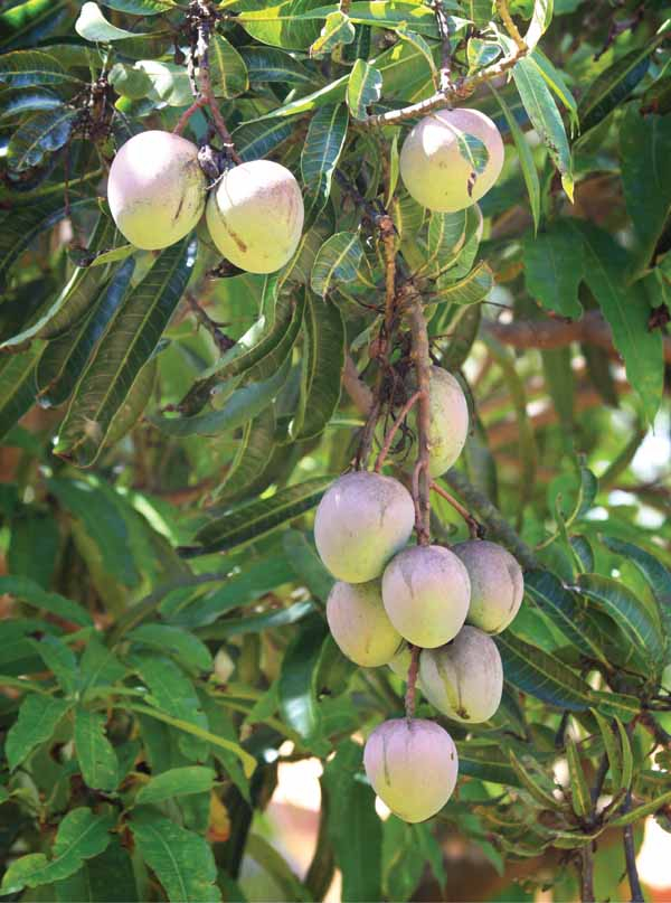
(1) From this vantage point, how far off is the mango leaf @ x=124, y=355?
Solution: ~1.66 m
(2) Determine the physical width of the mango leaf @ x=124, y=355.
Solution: ~0.04 m
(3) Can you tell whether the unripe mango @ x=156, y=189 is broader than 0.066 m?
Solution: Yep
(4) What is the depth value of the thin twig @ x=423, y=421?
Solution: ~1.42 m
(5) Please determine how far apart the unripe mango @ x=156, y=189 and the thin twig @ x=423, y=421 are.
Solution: ~0.27 m
